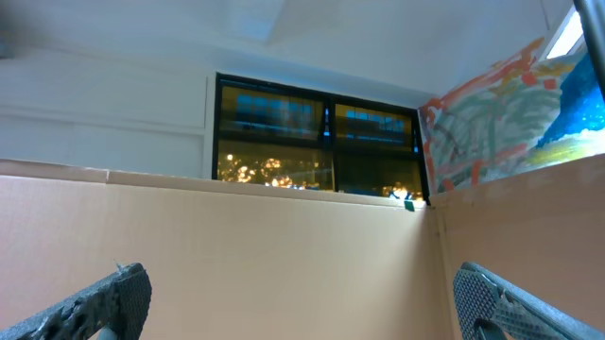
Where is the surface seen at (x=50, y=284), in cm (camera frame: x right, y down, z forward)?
(-53.5, 24.1, 64.2)

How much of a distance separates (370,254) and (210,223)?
0.53 m

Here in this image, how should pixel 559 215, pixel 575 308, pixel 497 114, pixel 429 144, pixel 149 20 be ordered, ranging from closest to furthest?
pixel 575 308
pixel 559 215
pixel 149 20
pixel 497 114
pixel 429 144

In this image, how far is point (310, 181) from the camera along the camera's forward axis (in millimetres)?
2953

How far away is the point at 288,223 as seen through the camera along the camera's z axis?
3.039 ft

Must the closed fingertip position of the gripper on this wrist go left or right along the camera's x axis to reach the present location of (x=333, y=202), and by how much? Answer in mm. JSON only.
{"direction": "right", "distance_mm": 100}

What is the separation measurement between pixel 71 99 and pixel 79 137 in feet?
1.05

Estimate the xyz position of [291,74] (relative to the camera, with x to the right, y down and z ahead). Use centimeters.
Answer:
(-10.9, -91.0, 287.7)

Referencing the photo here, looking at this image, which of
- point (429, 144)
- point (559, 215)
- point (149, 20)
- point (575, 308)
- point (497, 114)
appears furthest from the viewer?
point (429, 144)

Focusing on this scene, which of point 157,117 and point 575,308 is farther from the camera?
point 157,117

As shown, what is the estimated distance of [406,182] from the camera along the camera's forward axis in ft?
10.61

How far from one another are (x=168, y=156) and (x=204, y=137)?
0.34 meters

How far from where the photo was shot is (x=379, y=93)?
310.9cm

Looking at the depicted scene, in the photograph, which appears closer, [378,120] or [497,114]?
[497,114]

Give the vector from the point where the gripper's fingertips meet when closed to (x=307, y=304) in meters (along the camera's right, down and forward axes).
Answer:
(0.014, 0.353, 0.789)

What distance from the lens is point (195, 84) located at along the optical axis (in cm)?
276.5

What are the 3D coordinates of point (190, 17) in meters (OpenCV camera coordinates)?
(-0.854, -1.163, 2.303)

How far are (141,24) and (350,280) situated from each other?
2472 millimetres

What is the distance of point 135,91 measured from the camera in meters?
2.56

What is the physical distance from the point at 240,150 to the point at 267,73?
77.2 cm

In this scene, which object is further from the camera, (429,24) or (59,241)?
(429,24)

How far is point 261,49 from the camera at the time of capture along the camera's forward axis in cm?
259.6

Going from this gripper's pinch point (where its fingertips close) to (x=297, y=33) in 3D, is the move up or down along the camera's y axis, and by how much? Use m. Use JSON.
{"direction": "up", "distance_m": 1.130}

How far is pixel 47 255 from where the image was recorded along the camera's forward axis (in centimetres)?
65.2

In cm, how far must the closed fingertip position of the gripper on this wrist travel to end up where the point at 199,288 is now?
76.9

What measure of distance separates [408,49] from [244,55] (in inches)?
55.31

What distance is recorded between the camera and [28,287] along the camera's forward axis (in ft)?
2.06
